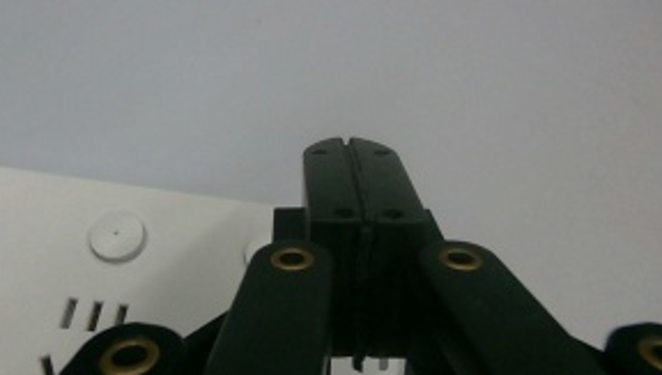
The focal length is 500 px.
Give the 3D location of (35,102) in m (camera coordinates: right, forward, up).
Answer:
(-0.113, 0.187, 0.033)

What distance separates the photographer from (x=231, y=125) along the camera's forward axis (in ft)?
0.649

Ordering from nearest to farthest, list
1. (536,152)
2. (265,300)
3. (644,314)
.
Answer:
(265,300)
(644,314)
(536,152)

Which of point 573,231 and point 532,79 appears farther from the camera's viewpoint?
point 532,79

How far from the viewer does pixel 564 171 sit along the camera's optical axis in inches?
8.47

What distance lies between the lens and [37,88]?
0.190 meters

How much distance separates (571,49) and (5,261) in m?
0.259

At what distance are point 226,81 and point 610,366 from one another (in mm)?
179

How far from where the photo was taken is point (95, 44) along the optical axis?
20.6 centimetres

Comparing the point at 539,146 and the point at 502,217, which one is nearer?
the point at 502,217

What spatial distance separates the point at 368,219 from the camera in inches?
3.28

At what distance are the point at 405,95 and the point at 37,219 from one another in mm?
152

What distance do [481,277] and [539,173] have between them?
155 millimetres

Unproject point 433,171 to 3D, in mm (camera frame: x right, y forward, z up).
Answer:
(41, 204, 6)

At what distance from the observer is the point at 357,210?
8.6 cm

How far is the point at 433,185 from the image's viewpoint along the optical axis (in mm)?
200

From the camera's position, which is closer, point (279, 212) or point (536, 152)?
point (279, 212)

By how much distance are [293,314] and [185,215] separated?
0.085 meters

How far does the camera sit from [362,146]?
0.368 ft

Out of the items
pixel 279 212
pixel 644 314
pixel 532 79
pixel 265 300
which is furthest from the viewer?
pixel 532 79

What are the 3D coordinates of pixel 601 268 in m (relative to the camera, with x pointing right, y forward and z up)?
(0.103, 0.193, -0.031)

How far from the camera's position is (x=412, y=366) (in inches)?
3.22

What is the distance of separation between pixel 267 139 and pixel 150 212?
7.0 cm
